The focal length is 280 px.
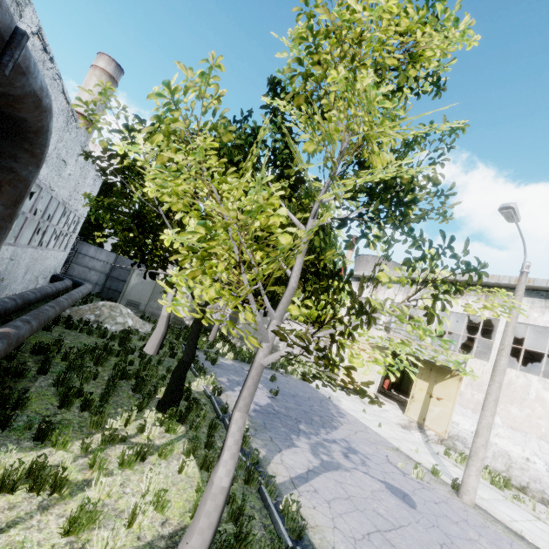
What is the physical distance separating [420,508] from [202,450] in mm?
6530

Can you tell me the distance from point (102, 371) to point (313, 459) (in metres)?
7.29

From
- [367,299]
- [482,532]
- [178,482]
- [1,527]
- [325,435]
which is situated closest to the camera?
[367,299]

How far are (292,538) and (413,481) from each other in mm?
6808

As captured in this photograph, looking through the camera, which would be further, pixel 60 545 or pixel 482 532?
pixel 482 532

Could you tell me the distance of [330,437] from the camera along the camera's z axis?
10.9 metres

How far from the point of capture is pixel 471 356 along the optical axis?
272 centimetres

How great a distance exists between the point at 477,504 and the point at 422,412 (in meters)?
8.49

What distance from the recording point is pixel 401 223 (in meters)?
4.36

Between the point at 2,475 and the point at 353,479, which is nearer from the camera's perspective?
the point at 2,475

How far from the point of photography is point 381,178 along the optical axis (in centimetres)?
376

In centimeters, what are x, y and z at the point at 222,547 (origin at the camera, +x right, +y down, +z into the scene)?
(-74, 390, 395)

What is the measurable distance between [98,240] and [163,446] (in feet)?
78.8

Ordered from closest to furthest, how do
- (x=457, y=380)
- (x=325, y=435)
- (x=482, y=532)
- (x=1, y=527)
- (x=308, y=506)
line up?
(x=1, y=527), (x=308, y=506), (x=482, y=532), (x=325, y=435), (x=457, y=380)

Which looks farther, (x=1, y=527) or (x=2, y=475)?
(x=2, y=475)

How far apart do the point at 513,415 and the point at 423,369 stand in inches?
201

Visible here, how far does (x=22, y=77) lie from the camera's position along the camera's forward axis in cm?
268

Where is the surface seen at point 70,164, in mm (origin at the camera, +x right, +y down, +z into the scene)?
(-8660, -4667, 11840)

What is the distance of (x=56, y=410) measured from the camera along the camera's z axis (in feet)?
20.5

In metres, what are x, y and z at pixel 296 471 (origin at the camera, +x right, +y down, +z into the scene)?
(0.59, 5.30, 7.46)

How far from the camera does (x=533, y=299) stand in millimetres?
15293

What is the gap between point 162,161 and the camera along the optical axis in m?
2.88

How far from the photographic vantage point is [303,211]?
6.06 meters
